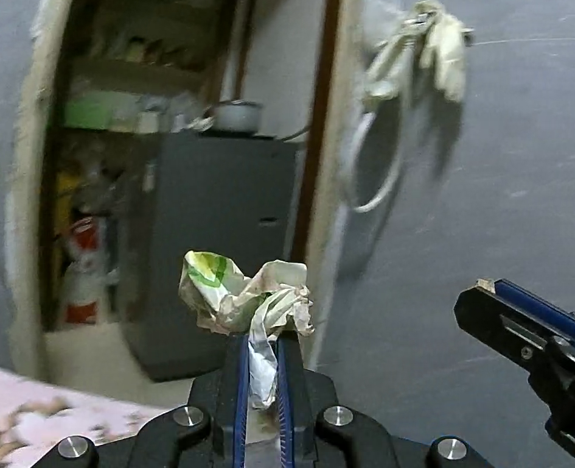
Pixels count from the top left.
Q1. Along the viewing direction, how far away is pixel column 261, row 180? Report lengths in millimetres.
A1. 1244 mm

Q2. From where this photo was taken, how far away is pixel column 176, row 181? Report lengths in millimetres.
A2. 1069 mm

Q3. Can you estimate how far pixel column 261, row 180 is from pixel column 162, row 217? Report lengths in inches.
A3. 14 in

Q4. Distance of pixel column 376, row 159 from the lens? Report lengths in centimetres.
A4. 94 cm

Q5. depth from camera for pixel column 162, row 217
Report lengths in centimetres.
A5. 107 cm

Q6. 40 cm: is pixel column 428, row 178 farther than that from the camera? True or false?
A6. True

